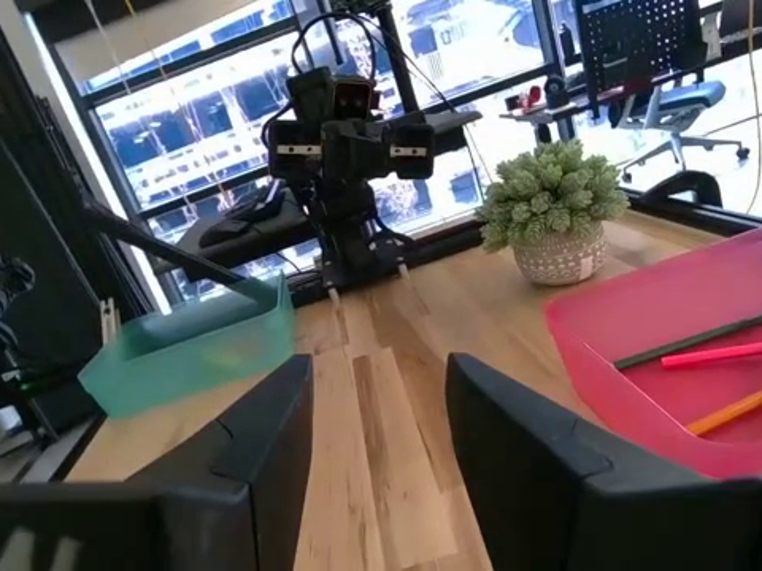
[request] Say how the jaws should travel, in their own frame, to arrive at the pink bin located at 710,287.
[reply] 27.1 cm right, 8.0 cm down, 26.7 cm forward
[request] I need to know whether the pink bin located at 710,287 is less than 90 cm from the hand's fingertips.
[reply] yep
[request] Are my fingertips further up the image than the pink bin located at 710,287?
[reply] nope
